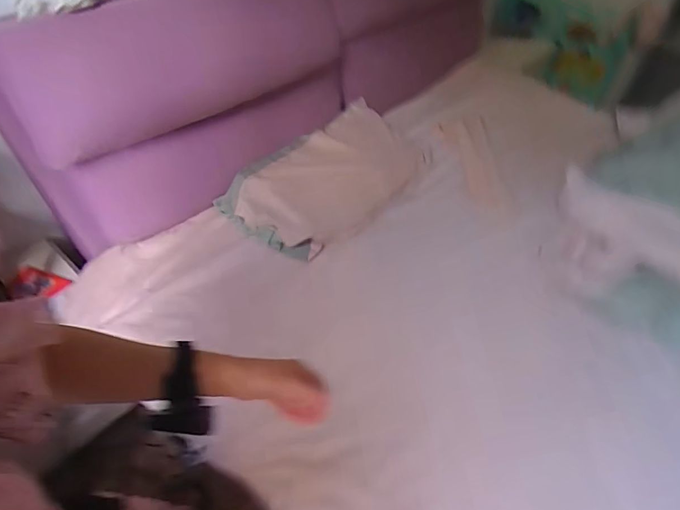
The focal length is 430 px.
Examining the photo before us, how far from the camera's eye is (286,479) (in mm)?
747

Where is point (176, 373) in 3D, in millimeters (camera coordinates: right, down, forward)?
(-176, 128, 456)

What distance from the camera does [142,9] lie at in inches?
40.19

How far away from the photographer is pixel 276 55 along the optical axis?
44.66 inches

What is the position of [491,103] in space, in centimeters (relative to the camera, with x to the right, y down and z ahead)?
(58.0, -57.6, 164.7)

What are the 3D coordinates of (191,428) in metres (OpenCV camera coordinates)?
(-0.165, 0.194, 0.468)

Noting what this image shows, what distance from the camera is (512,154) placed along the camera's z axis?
1639mm

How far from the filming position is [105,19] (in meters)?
1.003

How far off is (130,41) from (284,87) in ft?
1.297

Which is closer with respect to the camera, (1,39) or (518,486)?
(518,486)

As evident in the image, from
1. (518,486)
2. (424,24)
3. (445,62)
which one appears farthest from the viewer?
(445,62)

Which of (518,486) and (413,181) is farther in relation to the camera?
(413,181)

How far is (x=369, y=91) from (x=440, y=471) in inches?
57.97

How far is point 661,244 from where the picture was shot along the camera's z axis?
0.996 meters

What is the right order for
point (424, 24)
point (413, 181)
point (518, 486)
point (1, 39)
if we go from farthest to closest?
point (424, 24)
point (413, 181)
point (1, 39)
point (518, 486)

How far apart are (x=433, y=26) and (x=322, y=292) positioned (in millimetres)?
1077

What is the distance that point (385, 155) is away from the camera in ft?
4.533

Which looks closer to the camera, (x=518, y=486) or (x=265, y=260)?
(x=518, y=486)

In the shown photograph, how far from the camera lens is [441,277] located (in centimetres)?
106.9

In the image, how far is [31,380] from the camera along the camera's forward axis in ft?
1.046

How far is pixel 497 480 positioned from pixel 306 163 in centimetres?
89.1

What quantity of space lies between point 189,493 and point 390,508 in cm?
69.7

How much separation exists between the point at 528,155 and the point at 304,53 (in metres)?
0.977
